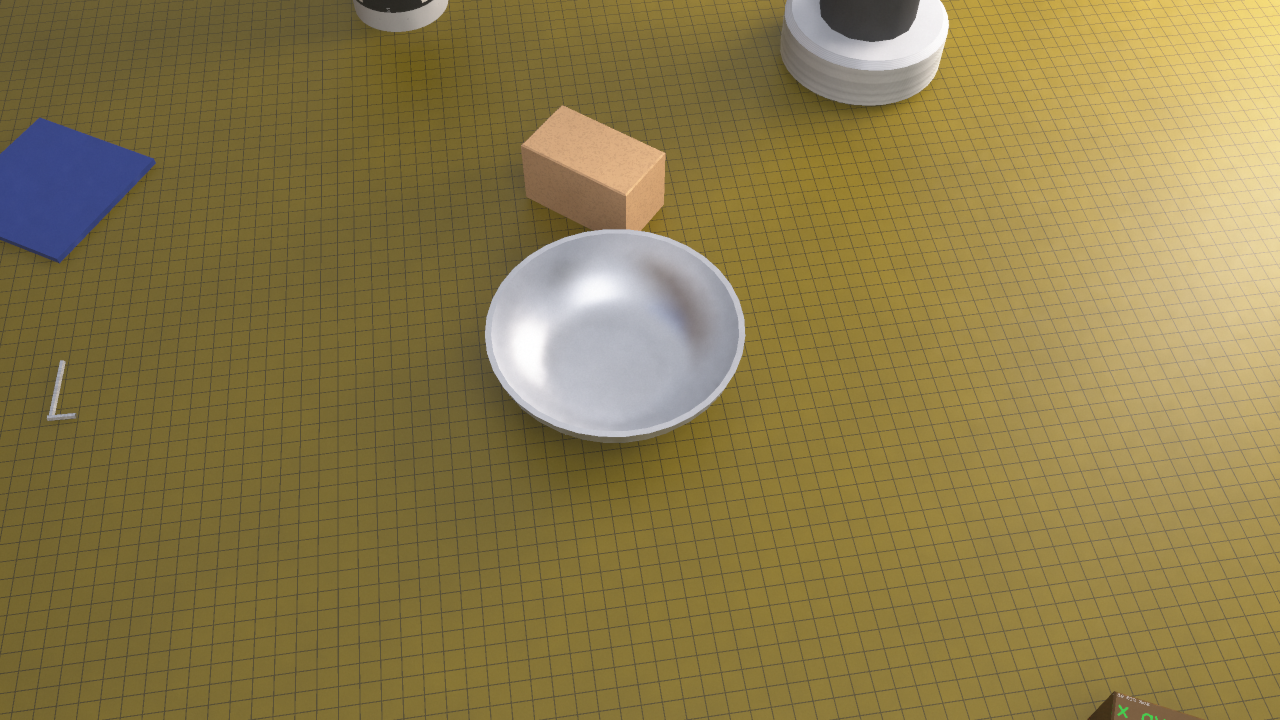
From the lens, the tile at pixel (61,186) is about 0.665 meters away.
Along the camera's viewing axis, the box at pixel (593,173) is 0.621 meters out.
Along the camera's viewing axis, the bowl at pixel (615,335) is 0.605 meters out.
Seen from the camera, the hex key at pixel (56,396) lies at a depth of 0.584 meters.
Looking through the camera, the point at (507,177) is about 0.676 meters away.
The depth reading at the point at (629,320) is 0.611 meters.
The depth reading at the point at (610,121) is 0.704 meters.
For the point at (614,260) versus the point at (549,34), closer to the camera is the point at (614,260).
